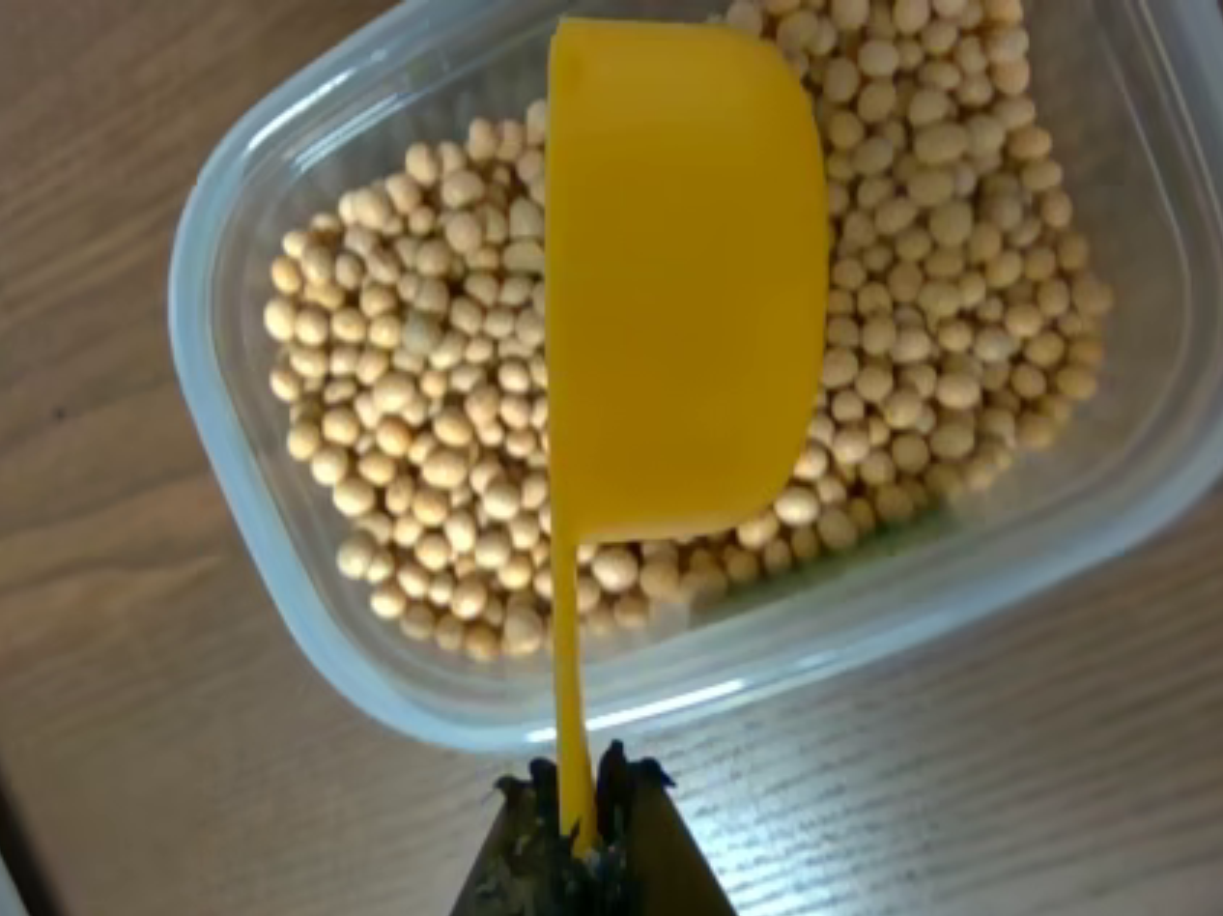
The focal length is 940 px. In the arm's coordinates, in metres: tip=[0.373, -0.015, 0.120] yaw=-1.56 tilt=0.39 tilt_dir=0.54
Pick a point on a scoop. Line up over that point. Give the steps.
Scoop: pixel (688, 169)
Where the gripper would land: (633, 701)
Error right in the picture ~ 0.011 m
Error up in the picture ~ 0.073 m
Picture right, in the arm's axes = (cos(yaw), sin(yaw)) = (cos(-1.56), sin(-1.56)) = (0.011, -1.000)
Picture up, in the arm's axes = (-sin(yaw), cos(yaw)) = (1.000, 0.011)
Move = error right * picture right + error up * picture up = 0.011 * (0.011, -1.000) + 0.073 * (1.000, 0.011) = (0.073, -0.010) m
New position = tip + move = (0.373, -0.015) + (0.073, -0.010) = (0.446, -0.025) m
Length of the move = sqrt(0.073**2 + (-0.010)**2) = 0.074 m
Lined up to begin with (within 0.02 m)? 0.074 >= 0.02, so no
